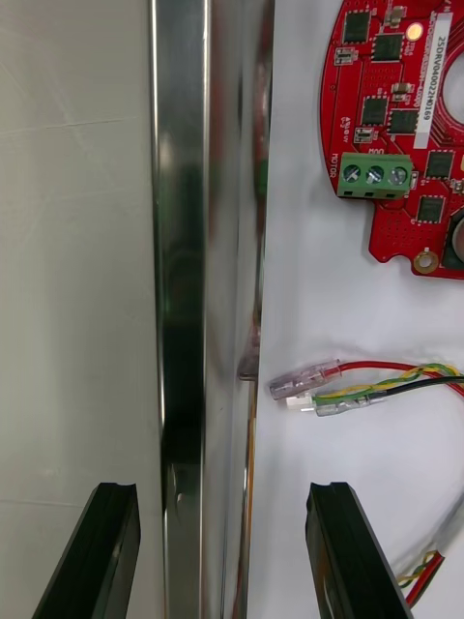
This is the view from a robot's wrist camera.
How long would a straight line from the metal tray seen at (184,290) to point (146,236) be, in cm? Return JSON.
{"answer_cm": 3.6}

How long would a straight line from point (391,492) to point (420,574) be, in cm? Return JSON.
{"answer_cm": 3.6}

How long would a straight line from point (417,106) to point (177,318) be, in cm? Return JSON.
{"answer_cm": 7.6}

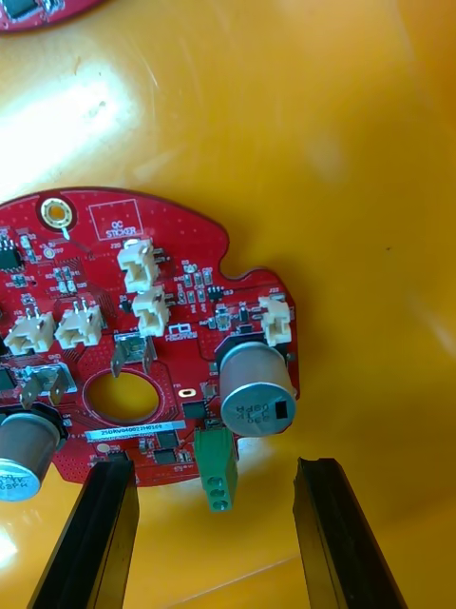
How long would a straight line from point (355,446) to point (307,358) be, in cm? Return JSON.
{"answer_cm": 3.5}

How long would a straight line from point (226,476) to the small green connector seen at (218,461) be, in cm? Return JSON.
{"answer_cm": 0.4}

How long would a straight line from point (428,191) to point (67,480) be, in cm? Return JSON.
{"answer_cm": 12.7}

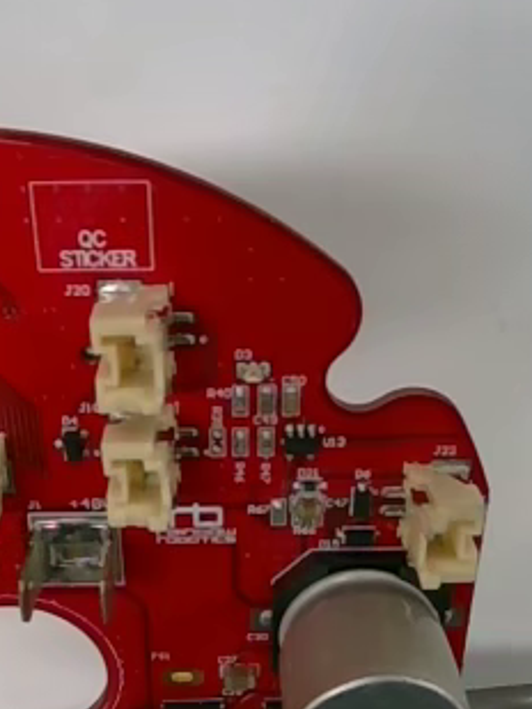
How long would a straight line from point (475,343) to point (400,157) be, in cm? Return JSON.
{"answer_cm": 3.2}

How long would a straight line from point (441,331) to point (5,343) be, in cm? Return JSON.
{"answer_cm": 7.7}

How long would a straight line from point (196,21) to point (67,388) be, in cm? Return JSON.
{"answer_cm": 5.9}

